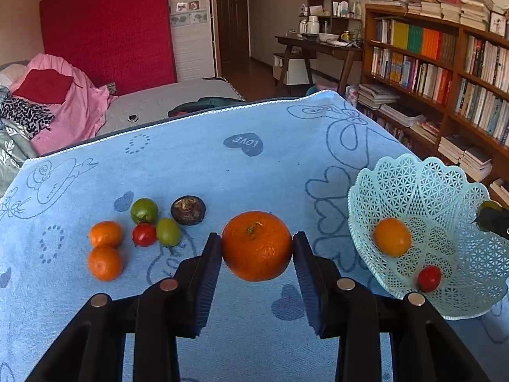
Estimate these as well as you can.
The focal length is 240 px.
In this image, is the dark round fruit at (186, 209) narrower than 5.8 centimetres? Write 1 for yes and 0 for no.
1
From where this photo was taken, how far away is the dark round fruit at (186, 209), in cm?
26.5 centimetres
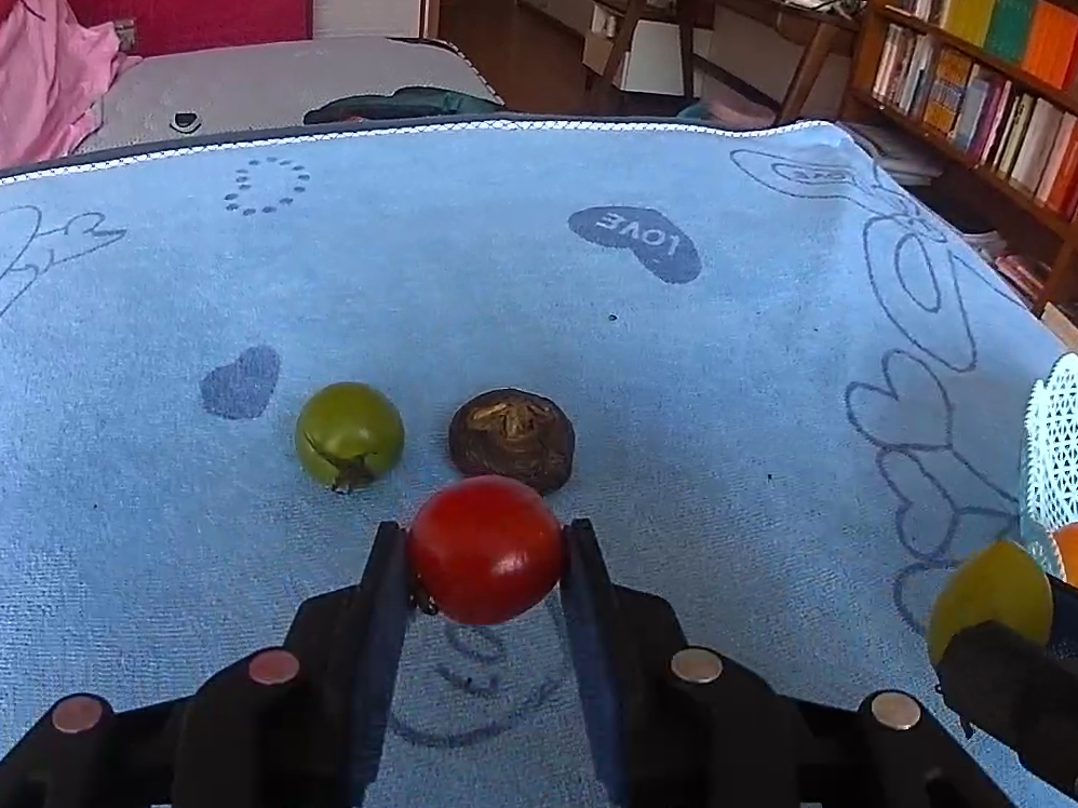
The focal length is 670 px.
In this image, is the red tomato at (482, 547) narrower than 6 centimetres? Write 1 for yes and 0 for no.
1
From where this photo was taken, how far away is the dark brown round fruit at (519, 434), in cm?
21.0 centimetres
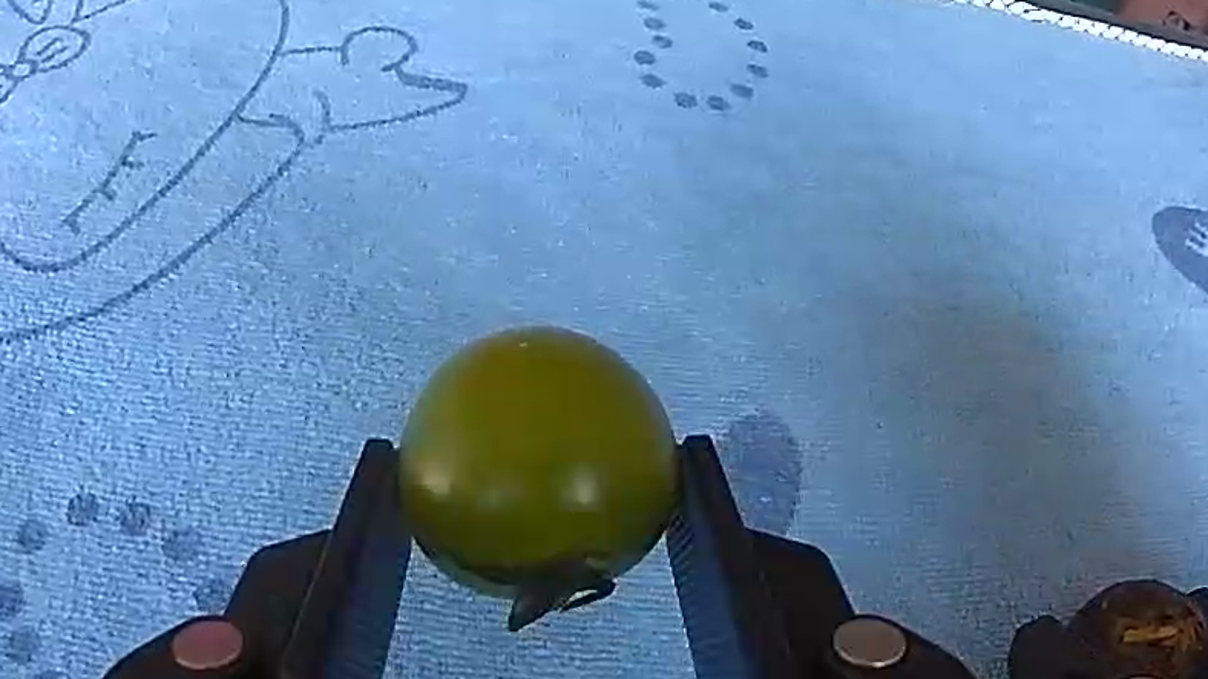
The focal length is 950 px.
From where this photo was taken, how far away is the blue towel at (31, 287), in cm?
19.6 centimetres
